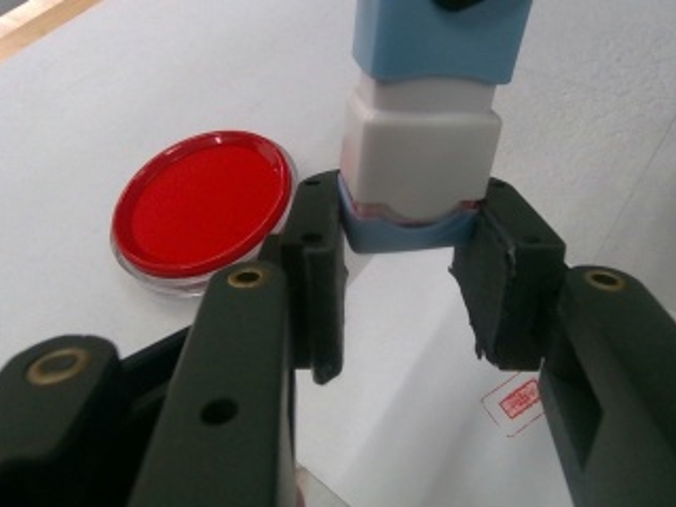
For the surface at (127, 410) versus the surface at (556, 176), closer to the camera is the surface at (127, 410).
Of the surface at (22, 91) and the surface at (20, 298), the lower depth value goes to the surface at (20, 298).
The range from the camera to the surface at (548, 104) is 8.0 inches.
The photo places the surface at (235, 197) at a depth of 7.6 inches.
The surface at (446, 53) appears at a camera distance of 2.7 inches.
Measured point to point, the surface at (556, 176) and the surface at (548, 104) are 1.7 inches apart.
